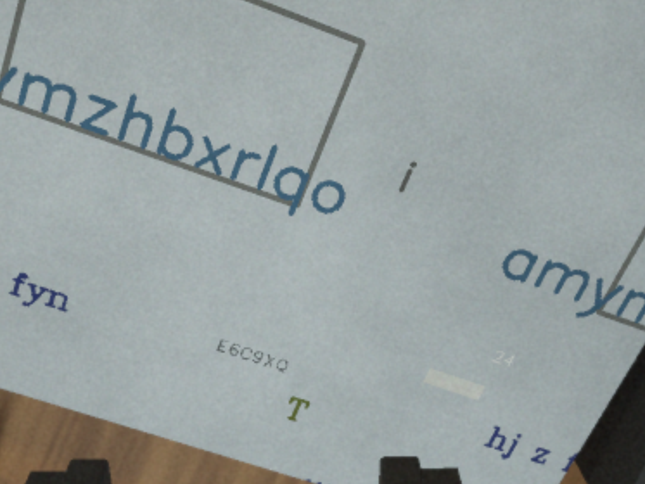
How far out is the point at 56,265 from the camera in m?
0.22

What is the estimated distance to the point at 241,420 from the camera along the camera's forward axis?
0.24 m

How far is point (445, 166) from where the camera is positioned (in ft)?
0.69

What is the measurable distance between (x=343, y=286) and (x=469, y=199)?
0.148 feet

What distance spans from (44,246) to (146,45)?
67 mm

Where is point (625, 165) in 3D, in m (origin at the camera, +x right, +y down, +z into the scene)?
(0.086, -0.022, 0.214)

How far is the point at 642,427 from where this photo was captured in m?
0.25

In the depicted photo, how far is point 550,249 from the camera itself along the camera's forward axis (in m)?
0.22

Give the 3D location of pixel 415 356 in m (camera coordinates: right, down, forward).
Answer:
(0.029, 0.036, 0.236)

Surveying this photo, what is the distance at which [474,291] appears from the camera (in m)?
0.23

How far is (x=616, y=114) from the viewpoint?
20.8 cm

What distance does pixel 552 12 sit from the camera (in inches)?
7.71
